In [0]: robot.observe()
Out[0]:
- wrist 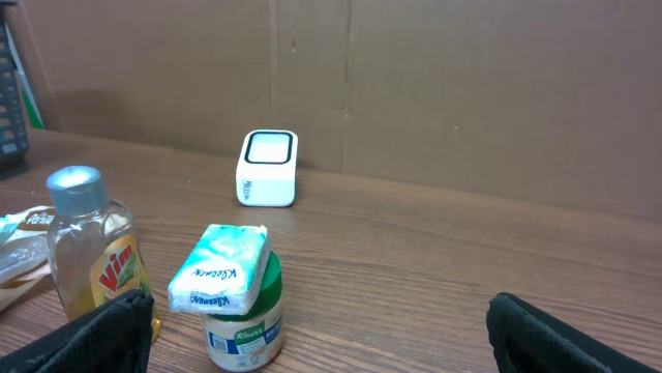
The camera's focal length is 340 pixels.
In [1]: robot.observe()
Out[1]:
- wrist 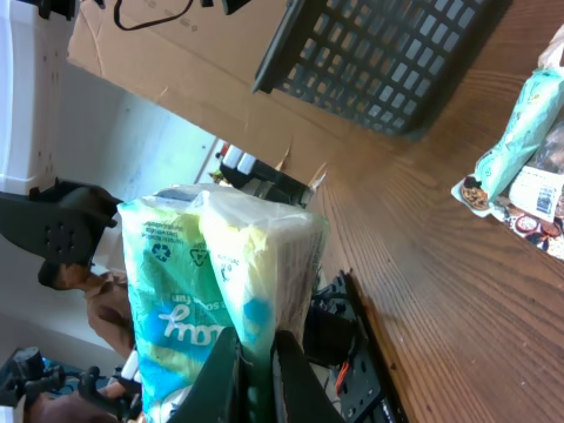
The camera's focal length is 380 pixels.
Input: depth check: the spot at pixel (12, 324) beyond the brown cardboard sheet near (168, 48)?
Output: Yes
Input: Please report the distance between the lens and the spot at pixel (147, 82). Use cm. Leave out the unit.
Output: 94.9
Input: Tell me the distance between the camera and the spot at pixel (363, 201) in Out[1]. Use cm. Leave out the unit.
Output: 75.0
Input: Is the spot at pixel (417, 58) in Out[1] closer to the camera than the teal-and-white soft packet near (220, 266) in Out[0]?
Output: No
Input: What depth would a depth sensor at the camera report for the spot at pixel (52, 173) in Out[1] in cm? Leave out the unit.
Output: 40.8
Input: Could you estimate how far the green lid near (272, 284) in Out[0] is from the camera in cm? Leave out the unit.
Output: 25.1
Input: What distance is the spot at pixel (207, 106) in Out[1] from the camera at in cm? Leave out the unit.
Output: 98.5
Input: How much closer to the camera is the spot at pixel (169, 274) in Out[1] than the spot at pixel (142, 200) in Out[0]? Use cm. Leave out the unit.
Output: 43.7
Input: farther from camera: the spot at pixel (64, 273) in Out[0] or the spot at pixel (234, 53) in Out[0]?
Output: spot at pixel (234, 53) in Out[0]
